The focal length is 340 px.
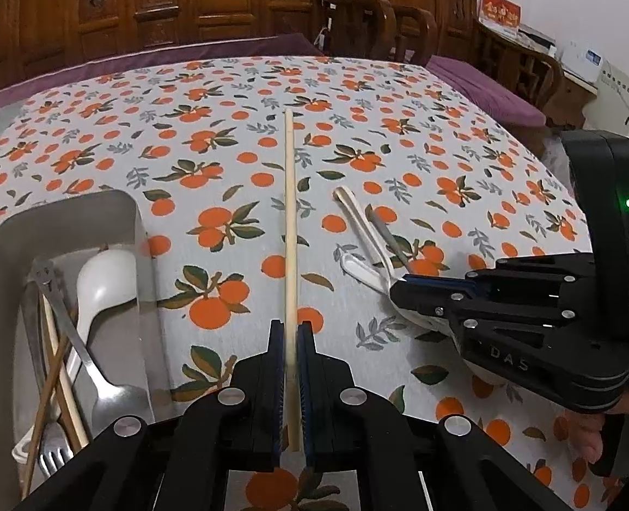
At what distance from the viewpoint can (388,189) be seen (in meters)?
0.325

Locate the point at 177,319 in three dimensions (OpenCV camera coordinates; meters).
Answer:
(-0.089, 0.043, 0.205)

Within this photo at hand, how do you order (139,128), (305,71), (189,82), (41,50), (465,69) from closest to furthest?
(139,128), (189,82), (305,71), (41,50), (465,69)

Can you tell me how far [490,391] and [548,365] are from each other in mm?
117

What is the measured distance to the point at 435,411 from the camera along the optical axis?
0.616 ft

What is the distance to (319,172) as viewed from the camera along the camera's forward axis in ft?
1.071

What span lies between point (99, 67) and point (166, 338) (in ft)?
3.488

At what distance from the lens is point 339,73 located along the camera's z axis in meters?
0.540

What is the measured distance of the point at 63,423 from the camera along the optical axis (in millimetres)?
136

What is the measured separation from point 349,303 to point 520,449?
168mm

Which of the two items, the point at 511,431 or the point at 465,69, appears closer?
the point at 511,431

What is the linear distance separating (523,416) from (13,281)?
15.31 inches

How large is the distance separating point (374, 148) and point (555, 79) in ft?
3.747

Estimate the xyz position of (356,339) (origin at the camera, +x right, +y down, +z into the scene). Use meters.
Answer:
(0.028, 0.055, 0.216)

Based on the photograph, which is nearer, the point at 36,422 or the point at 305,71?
the point at 36,422

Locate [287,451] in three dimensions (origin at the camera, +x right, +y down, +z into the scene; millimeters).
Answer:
(-13, 109, 163)

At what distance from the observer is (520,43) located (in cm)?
107.9

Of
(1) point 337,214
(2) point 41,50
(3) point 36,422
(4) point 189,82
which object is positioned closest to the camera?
(3) point 36,422

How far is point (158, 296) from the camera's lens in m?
0.212

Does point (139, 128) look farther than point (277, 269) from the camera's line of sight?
Yes

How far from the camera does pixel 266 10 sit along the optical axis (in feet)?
3.199

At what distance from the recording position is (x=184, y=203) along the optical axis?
274mm

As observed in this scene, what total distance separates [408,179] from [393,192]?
0.111 feet
